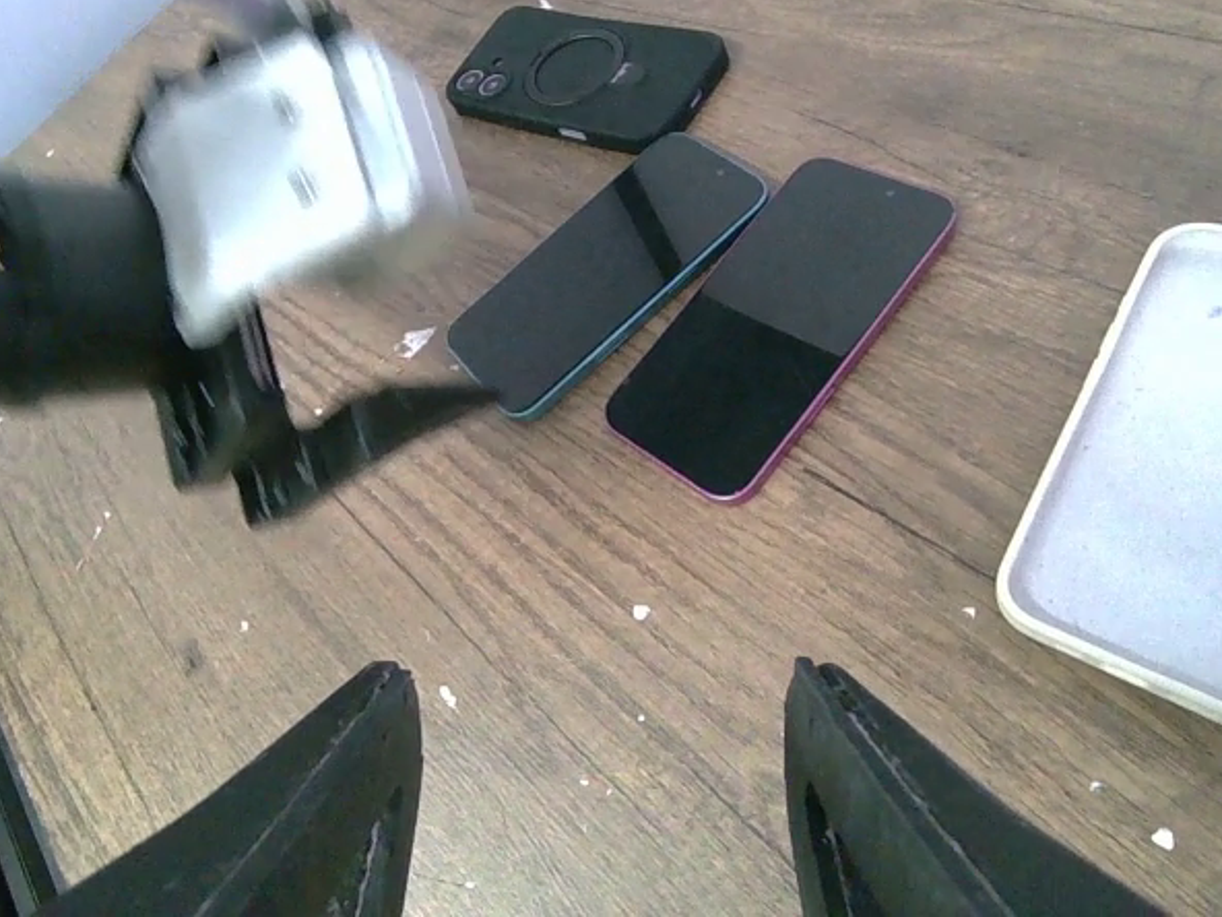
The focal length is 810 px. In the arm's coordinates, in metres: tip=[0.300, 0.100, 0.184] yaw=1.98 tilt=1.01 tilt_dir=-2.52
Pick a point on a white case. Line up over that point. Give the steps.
White case: pixel (1128, 564)
Spot straight below the gripper: (786, 823)
Gap right in the image ≈ 0.107 m
Gap up in the image ≈ 0.066 m
Image right, in the arm's axes = (cos(yaw), sin(yaw)) = (cos(1.98), sin(1.98)) = (-0.398, 0.917)
Image up, in the arm's axes = (-sin(yaw), cos(yaw)) = (-0.917, -0.398)
Move = gap right × image right + gap up × image up = 0.107 × (-0.398, 0.917) + 0.066 × (-0.917, -0.398) = (-0.103, 0.072) m
Target = tip + move = (0.300, 0.100) + (-0.103, 0.072) = (0.197, 0.172) m
Distance to move = √((-0.103)² + 0.072²) = 0.126 m
Lined up to begin with (within 0.02 m)? 0.126 ≥ 0.02, so no
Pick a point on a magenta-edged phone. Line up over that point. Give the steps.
Magenta-edged phone: pixel (812, 281)
Spot straight below the gripper: (786, 823)
Gap right in the image ≈ 0.033 m
Gap up in the image ≈ 0.186 m
Image right, in the arm's axes = (cos(yaw), sin(yaw)) = (cos(1.98), sin(1.98)) = (-0.398, 0.917)
Image up, in the arm's axes = (-sin(yaw), cos(yaw)) = (-0.917, -0.398)
Move = gap right × image right + gap up × image up = 0.033 × (-0.398, 0.917) + 0.186 × (-0.917, -0.398) = (-0.184, -0.044) m
Target = tip + move = (0.300, 0.100) + (-0.184, -0.044) = (0.116, 0.056) m
Distance to move = √((-0.184)² + (-0.044)²) = 0.189 m
Lined up to begin with (within 0.02 m)? 0.189 ≥ 0.02, so no
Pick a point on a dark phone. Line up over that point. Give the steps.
Dark phone: pixel (601, 81)
Spot straight below the gripper: (786, 823)
Gap right in the image ≈ -0.051 m
Gap up in the image ≈ 0.336 m
Image right, in the arm's axes = (cos(yaw), sin(yaw)) = (cos(1.98), sin(1.98)) = (-0.398, 0.917)
Image up, in the arm's axes = (-sin(yaw), cos(yaw)) = (-0.917, -0.398)
Move = gap right × image right + gap up × image up = -0.051 × (-0.398, 0.917) + 0.336 × (-0.917, -0.398) = (-0.288, -0.180) m
Target = tip + move = (0.300, 0.100) + (-0.288, -0.180) = (0.012, -0.080) m
Distance to move = √((-0.288)² + (-0.180)²) = 0.340 m
Lined up to begin with (within 0.02 m)? 0.340 ≥ 0.02, so no
